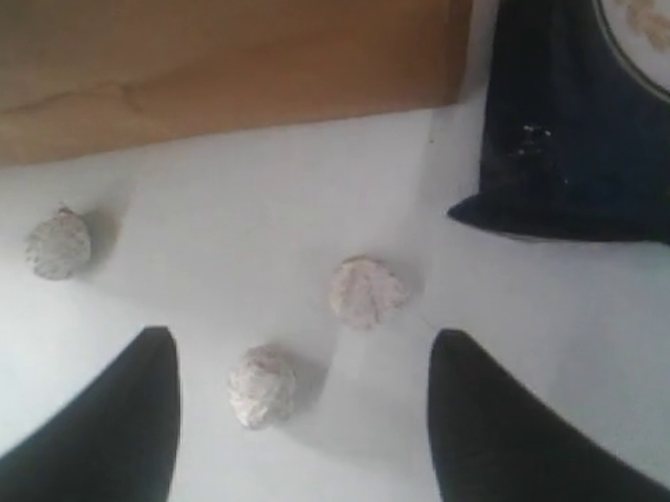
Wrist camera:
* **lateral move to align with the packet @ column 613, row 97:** 2.7 inches right
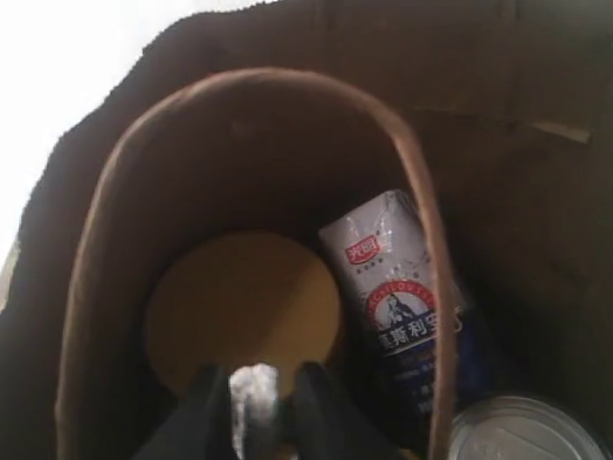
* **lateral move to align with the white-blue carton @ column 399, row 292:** 2.6 inches right
